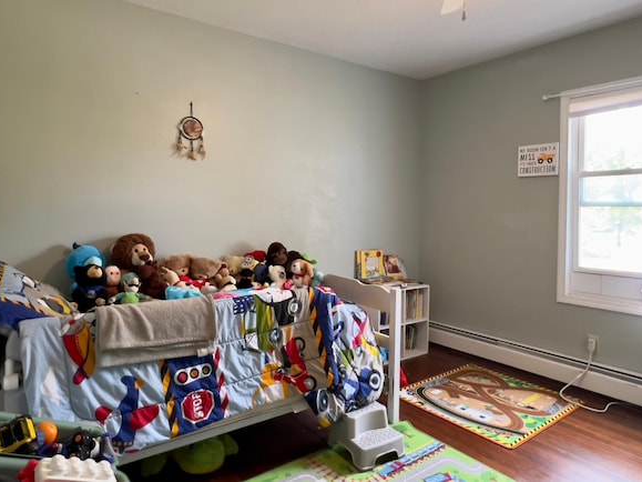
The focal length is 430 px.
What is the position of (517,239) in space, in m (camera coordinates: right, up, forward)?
(1.50, 0.01, 3.36)

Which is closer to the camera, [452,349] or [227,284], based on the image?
[227,284]

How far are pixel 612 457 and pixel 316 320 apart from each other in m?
1.61

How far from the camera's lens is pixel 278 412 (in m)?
2.09

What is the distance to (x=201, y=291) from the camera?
249cm

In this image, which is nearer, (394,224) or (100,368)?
(100,368)

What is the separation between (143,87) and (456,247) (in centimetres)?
272

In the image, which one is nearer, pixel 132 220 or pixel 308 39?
pixel 132 220

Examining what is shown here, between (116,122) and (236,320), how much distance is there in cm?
139

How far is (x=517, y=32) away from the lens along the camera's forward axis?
9.57ft

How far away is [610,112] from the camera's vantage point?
9.55ft

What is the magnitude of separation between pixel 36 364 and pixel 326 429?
1.49 meters

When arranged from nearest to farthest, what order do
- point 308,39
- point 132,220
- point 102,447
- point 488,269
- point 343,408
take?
point 102,447, point 343,408, point 132,220, point 308,39, point 488,269

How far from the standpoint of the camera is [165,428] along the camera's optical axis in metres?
1.71

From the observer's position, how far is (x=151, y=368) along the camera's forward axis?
1.71m

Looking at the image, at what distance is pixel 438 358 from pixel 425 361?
0.49ft

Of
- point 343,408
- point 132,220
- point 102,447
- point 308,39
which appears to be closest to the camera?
point 102,447

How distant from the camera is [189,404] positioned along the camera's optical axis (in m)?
1.77

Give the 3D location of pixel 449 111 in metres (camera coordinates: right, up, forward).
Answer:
(1.11, 1.12, 3.80)

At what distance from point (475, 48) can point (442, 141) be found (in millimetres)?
850

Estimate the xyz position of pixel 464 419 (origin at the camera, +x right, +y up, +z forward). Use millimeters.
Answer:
(826, -1029, 2535)

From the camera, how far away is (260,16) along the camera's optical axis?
2610 millimetres

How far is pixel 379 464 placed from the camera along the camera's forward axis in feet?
6.81
